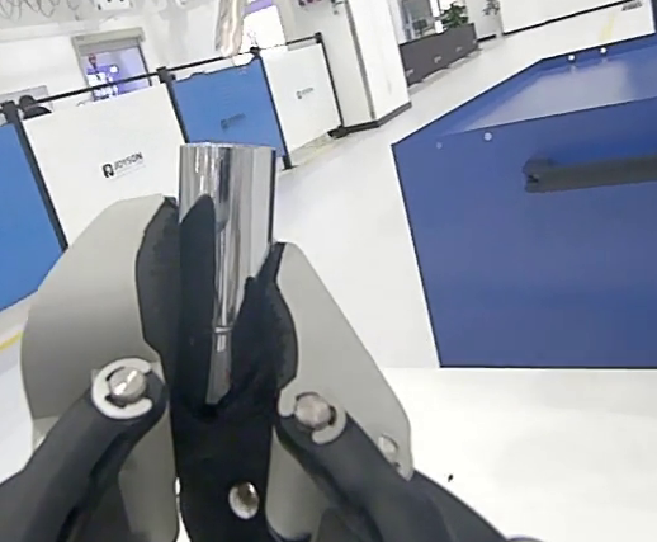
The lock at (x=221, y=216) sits 4.8 inches from the camera.
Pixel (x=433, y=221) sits 26.4 inches from the camera.
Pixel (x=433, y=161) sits 25.4 inches from the camera.
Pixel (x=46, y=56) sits 239.0 inches from the camera.
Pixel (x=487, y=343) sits 27.1 inches from the camera.
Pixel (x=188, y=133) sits 184.2 inches from the camera.
